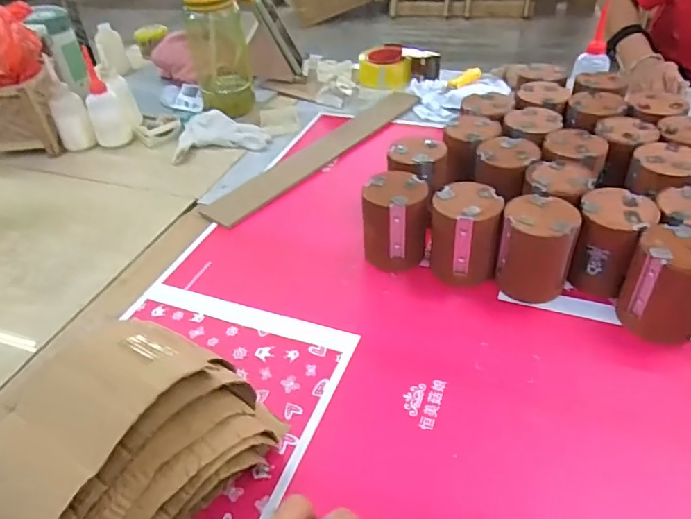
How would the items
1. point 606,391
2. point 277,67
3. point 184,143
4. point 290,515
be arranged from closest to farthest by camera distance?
point 290,515
point 606,391
point 184,143
point 277,67

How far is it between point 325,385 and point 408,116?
605 mm

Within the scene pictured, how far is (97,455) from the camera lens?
1.192 ft

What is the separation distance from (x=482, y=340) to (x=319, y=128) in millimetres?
540

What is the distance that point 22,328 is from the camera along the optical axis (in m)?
0.66

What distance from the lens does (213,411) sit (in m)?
0.44

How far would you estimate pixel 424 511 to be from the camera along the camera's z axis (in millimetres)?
441

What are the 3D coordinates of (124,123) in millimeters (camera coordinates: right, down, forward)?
(-396, -243, 940)

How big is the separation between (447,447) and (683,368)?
0.848 ft

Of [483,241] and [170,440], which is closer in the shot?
[170,440]

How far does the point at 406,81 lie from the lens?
1.07 m

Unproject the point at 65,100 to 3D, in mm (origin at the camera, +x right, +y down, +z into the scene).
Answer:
(-481, -274, 902)

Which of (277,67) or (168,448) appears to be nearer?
(168,448)

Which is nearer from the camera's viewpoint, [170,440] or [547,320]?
[170,440]

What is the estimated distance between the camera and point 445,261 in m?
0.62

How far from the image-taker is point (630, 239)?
538 millimetres

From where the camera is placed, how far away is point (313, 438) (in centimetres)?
49.3

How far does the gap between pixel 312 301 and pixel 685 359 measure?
15.83 inches

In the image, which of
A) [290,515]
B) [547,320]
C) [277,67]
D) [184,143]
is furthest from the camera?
[277,67]

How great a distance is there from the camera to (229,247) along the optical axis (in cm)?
71.1

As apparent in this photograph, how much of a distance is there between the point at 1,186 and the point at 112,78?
0.27m

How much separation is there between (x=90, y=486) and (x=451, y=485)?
28.8 centimetres

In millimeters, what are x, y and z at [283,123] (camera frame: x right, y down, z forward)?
(-115, -252, 970)
